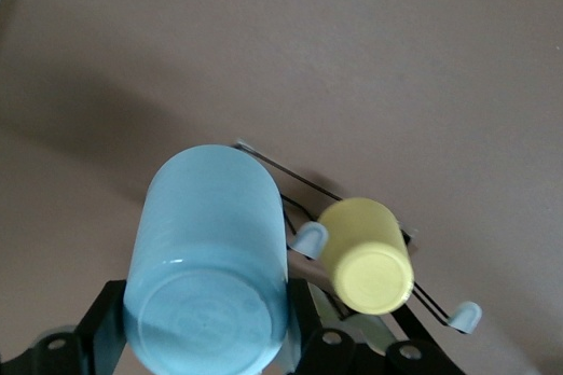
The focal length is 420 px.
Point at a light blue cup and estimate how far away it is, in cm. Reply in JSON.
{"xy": [205, 291], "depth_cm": 13.2}
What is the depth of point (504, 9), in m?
0.427
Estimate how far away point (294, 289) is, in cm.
14.6
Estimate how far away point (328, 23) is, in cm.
40.8
